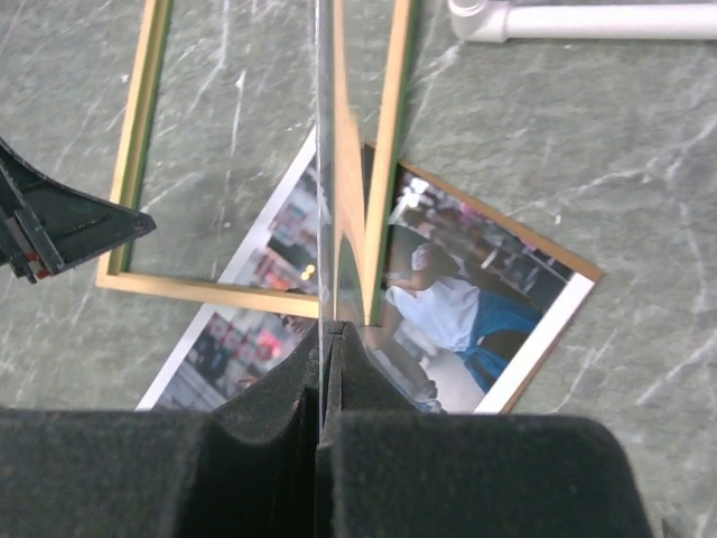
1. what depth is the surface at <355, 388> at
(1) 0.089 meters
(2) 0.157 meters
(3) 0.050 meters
(1)
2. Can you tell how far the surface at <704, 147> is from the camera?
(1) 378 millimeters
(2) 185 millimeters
(1)
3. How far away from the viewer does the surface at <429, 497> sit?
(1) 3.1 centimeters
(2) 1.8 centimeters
(1)
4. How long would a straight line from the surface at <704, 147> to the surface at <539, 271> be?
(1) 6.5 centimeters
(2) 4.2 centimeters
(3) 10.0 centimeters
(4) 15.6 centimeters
(4)
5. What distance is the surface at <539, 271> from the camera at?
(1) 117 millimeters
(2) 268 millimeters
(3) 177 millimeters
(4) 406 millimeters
(4)
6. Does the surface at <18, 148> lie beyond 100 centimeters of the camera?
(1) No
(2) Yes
(1)
